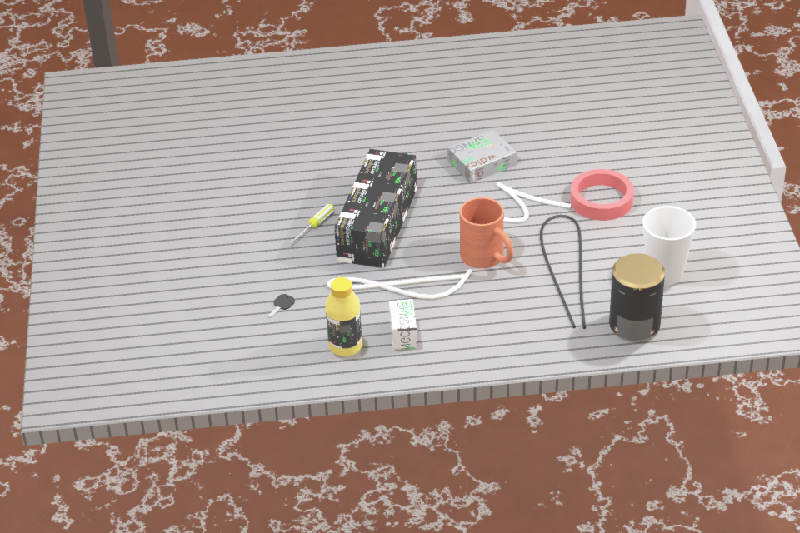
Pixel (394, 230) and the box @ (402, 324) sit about 0.23m from each other.
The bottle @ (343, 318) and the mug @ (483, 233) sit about 0.27m from each other.
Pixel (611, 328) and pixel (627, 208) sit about 0.27m from each other.
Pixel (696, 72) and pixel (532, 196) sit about 0.45m from each other.
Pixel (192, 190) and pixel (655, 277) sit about 0.79m from each other.
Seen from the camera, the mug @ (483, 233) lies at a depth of 2.67m.
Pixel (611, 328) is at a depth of 2.60m.
